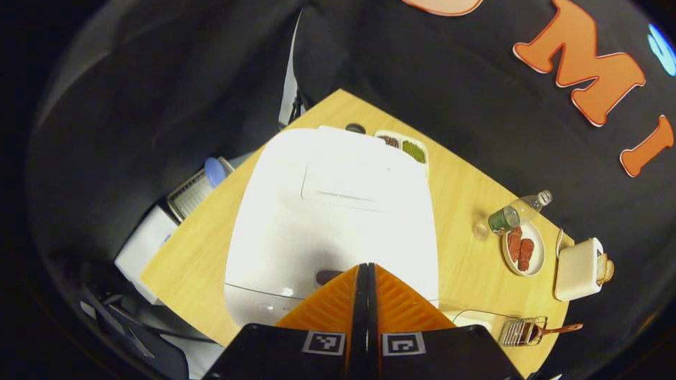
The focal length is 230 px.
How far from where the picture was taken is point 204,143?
854 mm

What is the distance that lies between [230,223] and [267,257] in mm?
279

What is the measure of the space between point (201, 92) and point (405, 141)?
0.699 metres

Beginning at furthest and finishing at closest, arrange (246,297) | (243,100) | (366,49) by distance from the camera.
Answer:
(243,100)
(366,49)
(246,297)

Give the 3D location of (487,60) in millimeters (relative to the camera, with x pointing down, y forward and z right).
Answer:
(-397, 416, 393)

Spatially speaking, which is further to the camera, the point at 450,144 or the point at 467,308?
the point at 450,144

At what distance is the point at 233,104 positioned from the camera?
0.820m

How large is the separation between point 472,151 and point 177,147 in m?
1.075

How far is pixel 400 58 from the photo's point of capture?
598 millimetres

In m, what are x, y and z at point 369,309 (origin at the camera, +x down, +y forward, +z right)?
(0.062, 0.089, 0.012)

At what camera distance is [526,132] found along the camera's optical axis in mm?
471

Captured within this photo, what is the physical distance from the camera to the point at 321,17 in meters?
0.638

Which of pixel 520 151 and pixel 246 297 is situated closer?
pixel 246 297

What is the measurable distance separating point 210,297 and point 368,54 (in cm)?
89.7

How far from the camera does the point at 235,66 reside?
64.1cm

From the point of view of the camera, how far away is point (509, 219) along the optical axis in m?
0.382

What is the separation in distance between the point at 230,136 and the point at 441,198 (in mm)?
966

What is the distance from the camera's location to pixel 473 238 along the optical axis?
18.91 inches

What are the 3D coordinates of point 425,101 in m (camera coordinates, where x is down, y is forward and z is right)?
(-0.330, 0.652, 0.283)

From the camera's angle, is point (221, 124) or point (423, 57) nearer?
point (423, 57)

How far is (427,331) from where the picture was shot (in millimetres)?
62

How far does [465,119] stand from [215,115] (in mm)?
917

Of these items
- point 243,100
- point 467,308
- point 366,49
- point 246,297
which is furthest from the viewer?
point 243,100
